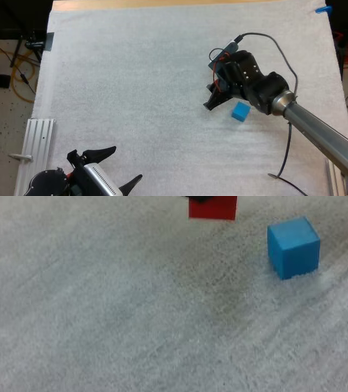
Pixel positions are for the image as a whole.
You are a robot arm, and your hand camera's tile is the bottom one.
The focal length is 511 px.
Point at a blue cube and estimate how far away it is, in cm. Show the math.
Location: (294, 248)
Endpoints: (287, 220), (301, 274)
Size in pixels = √((301 - 287)² + (274 - 220)²) = 56 px
Physical size ≈ 4.9 cm
Depth = focal length · physical size / size in pixels = 511 · 4.9 / 56 = 44.7 cm
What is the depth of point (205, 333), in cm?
42.9
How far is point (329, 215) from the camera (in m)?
0.505
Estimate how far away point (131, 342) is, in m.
0.433
